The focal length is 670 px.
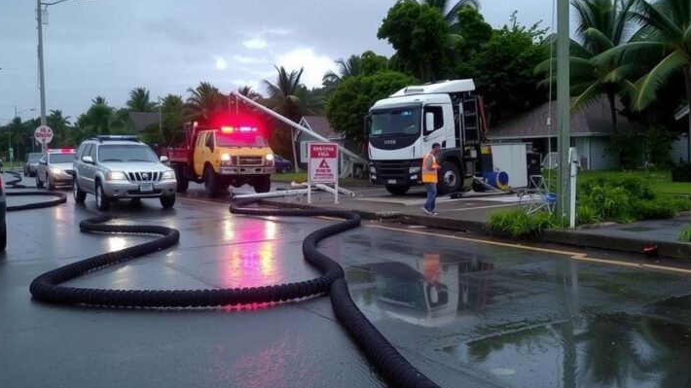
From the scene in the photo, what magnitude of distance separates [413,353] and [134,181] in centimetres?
1300

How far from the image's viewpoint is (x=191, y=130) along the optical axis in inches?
947

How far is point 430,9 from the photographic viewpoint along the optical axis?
3484cm

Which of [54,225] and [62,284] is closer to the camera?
[62,284]

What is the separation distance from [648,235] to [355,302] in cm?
559

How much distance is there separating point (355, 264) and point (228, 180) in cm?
1366

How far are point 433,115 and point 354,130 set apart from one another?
1428cm

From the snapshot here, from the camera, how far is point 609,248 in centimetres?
1027

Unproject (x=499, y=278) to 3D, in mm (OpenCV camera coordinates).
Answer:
(1888, 1036, 8196)

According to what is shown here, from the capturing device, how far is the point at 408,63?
120ft

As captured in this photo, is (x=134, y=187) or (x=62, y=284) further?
(x=134, y=187)

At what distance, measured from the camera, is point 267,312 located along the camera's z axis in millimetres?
6704

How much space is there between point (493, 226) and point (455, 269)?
11.2 feet

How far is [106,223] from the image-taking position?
14258 mm

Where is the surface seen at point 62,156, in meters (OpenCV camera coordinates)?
(-11.46, -1.54, 27.16)

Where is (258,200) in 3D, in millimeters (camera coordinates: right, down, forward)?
(-2544, 199, 19563)

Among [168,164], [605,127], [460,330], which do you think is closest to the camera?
[460,330]

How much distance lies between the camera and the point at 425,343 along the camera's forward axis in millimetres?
5591

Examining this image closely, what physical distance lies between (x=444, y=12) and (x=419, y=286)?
3759cm

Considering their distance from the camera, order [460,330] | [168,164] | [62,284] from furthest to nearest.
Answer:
1. [168,164]
2. [62,284]
3. [460,330]

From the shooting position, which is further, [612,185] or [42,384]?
[612,185]

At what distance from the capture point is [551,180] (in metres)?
13.2

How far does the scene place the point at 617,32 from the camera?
34.9 meters
